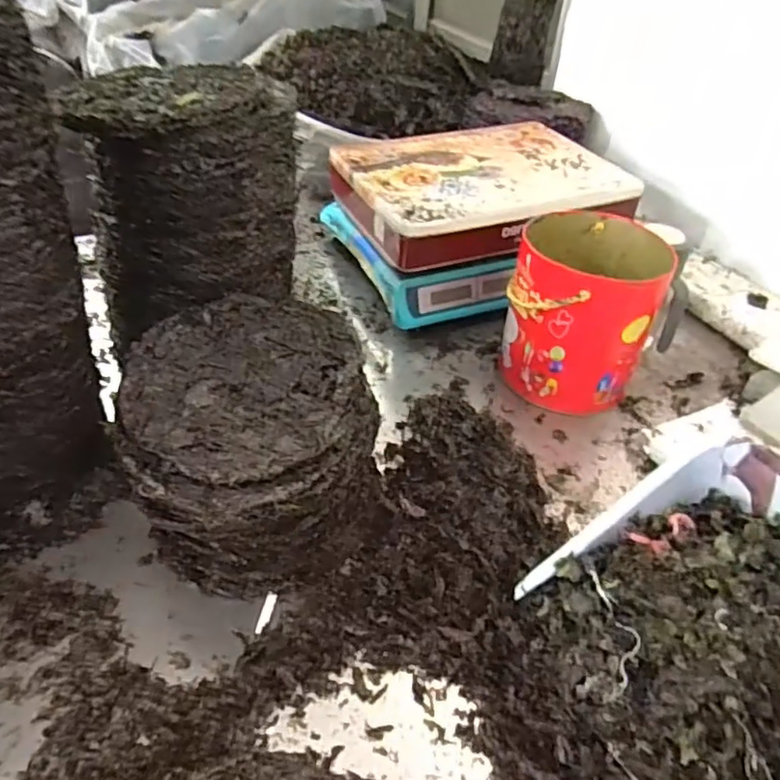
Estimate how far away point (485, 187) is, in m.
0.85
